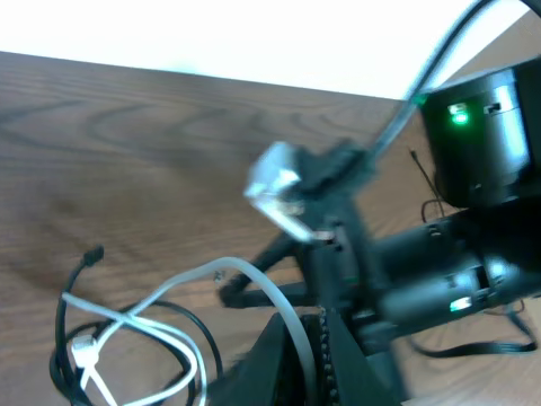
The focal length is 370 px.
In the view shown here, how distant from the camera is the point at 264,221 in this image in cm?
52.8

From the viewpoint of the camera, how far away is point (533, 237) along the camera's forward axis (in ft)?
0.57

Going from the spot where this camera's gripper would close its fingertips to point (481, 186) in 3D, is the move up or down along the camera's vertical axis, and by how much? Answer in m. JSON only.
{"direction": "up", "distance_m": 0.042}

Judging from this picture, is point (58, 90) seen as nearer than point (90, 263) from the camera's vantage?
No

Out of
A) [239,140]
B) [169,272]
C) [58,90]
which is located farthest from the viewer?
[239,140]

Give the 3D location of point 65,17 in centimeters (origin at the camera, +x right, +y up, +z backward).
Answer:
(-23.3, 21.3, -44.1)

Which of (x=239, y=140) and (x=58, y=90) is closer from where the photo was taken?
(x=58, y=90)

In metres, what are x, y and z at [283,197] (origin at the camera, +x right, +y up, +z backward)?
(0.006, 0.002, -0.159)

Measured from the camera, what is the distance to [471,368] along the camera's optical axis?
1.989 ft

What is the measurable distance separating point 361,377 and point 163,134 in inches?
19.31

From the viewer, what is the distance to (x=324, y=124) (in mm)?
697

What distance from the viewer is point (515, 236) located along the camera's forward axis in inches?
6.89

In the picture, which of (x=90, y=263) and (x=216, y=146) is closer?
(x=90, y=263)

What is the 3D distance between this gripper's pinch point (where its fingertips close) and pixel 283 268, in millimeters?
407

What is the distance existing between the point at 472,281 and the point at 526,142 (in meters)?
0.07

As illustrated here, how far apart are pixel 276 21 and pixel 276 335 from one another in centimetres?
54.9

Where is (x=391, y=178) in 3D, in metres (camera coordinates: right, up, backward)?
(0.249, 0.050, -0.731)

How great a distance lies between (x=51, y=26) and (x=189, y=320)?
1.225 feet

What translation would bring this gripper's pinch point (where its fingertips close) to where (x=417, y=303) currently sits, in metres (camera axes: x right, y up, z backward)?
(0.066, -0.017, -0.084)

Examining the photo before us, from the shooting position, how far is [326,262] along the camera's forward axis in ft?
0.59

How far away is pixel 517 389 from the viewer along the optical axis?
0.64 meters

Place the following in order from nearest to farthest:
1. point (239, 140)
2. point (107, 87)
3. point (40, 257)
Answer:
point (40, 257)
point (107, 87)
point (239, 140)

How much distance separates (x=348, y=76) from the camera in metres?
0.73

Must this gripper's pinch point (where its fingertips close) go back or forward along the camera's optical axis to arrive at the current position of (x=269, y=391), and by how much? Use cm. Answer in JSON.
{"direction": "back", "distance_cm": 3.6}

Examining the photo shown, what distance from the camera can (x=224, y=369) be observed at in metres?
0.41

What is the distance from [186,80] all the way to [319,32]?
0.23 m

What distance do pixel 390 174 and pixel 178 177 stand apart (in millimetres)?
442
